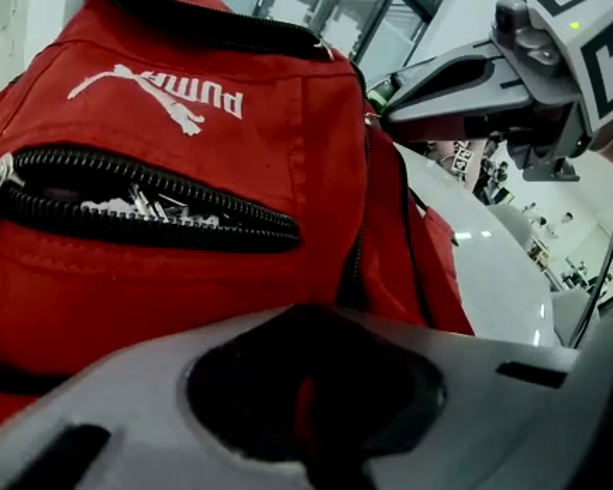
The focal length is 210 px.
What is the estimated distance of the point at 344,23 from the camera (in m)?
1.952

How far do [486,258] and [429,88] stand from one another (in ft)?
1.230

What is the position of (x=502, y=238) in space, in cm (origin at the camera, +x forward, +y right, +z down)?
(50.0, 57.2, 0.8)

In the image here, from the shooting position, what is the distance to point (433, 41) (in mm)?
2102

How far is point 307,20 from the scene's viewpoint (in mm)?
1839

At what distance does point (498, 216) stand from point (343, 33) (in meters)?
3.122

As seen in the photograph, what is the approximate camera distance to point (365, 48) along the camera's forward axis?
7.557 ft

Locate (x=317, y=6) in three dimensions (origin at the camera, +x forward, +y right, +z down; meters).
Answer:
(1.699, 0.157, -3.072)

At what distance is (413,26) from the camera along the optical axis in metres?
2.117

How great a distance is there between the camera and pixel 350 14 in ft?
6.106

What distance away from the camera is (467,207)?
1.688 feet

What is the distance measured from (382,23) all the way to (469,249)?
150.88 inches

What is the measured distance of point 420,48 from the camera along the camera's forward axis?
2304 mm

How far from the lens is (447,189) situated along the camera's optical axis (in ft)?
1.756

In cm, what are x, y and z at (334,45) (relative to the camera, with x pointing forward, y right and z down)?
(221.1, 42.3, -283.4)
